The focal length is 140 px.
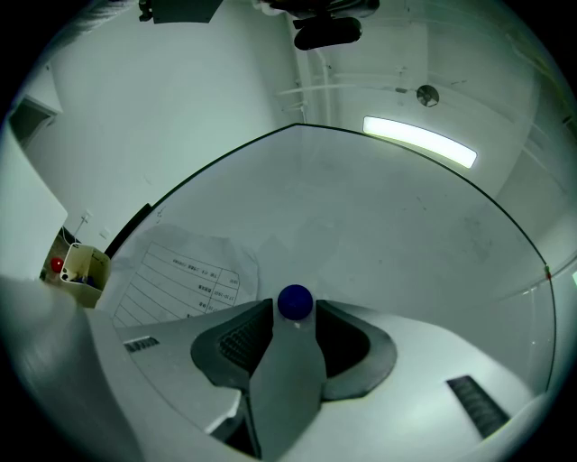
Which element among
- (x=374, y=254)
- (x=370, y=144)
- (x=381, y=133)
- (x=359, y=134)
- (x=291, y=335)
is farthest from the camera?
(x=381, y=133)

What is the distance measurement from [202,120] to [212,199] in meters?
1.722

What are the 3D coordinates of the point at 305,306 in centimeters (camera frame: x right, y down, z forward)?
(1.3, 6.4, 10.7)

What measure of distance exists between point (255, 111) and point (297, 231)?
7.386ft

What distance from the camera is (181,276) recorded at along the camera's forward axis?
0.136 m

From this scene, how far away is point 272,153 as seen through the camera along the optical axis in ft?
1.034

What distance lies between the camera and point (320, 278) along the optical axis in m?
0.126

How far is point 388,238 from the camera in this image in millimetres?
144

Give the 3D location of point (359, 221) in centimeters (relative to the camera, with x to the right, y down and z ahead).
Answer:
(8.9, -1.3, 16.4)

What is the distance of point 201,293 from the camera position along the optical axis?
0.123 m

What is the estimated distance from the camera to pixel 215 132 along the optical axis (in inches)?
50.76

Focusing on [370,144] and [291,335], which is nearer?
[291,335]

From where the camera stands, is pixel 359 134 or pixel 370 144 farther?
pixel 359 134

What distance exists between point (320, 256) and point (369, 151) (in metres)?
0.334

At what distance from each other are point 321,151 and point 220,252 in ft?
1.033

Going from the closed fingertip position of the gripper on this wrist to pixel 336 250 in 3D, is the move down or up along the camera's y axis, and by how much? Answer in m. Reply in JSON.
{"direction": "up", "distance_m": 0.033}

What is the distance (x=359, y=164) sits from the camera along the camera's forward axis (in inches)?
10.01

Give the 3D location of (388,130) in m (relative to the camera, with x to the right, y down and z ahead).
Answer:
(1.048, -1.087, 1.065)

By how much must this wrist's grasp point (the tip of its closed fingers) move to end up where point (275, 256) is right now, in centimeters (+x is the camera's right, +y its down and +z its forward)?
(-0.9, -2.6, 3.8)

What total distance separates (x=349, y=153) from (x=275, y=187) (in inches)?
8.41

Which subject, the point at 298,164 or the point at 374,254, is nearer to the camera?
the point at 374,254

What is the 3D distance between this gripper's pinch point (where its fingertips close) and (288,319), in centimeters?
2.4

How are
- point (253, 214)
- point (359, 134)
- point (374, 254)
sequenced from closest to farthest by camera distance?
point (374, 254), point (253, 214), point (359, 134)

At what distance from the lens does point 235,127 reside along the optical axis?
4.760ft

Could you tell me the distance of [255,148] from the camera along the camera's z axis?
353 mm

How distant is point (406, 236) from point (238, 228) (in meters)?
0.219

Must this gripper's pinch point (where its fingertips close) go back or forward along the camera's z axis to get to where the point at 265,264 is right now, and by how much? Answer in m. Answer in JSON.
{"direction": "forward", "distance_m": 0.033}
